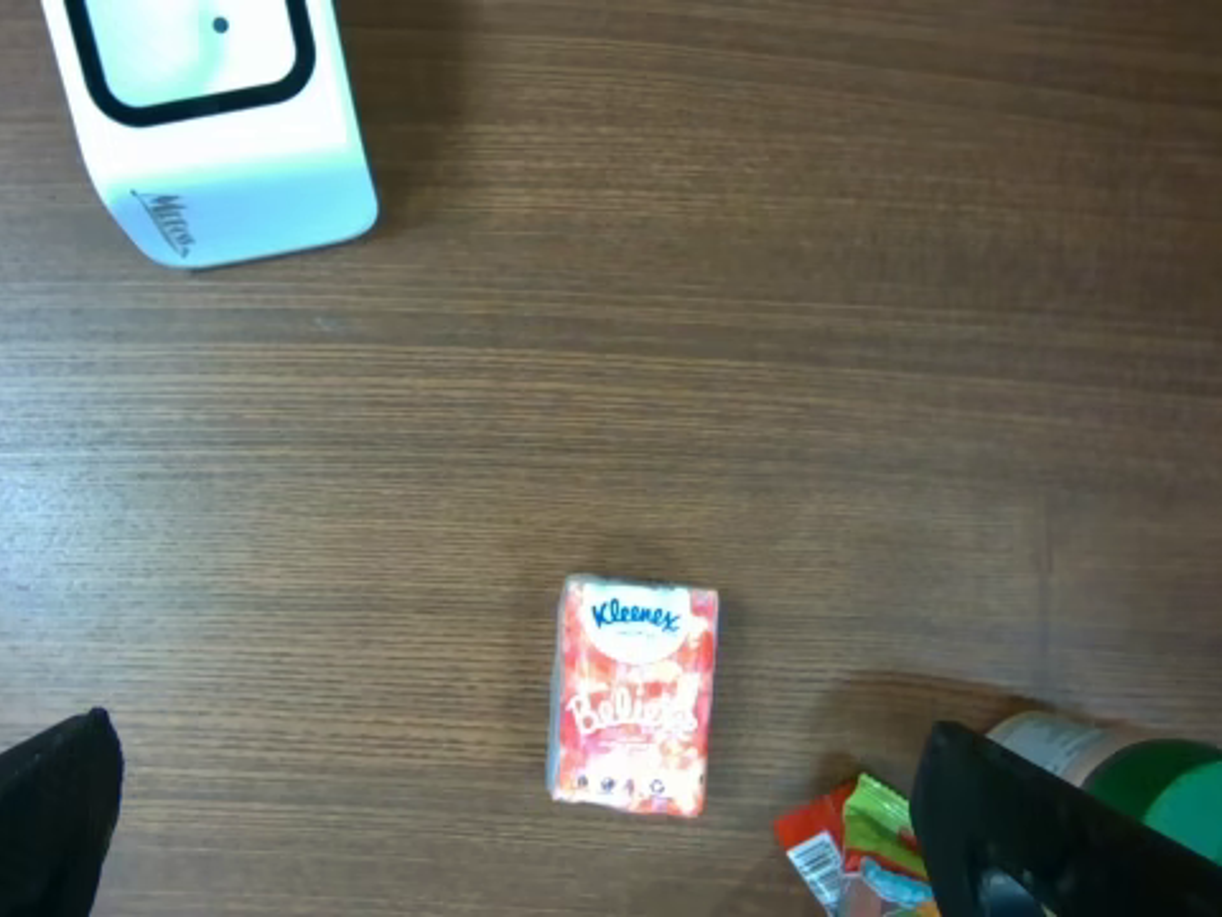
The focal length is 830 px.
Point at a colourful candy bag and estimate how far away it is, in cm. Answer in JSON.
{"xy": [859, 841], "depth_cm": 28.3}
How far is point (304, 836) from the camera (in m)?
0.291
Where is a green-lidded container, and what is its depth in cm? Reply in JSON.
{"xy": [1185, 796], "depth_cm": 21.6}
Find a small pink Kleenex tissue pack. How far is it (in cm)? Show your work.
Pixel: (637, 694)
Opposite edges: (623, 810), (640, 584)
Size in the image = √((640 - 623)² + (810 - 584)²) = 227 px
Actual size ≈ 7.3 cm
Depth = focal length × actual size / size in the image = 830 × 7.3 / 227 = 26.7 cm
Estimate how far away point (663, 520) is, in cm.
30.9
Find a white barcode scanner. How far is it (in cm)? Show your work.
Pixel: (210, 115)
Opposite edges: (80, 146), (349, 86)
Size in the image = √((349 - 80)² + (146 - 86)²) = 276 px
Actual size ≈ 8.8 cm
Depth = focal length × actual size / size in the image = 830 × 8.8 / 276 = 26.5 cm
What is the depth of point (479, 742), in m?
0.297
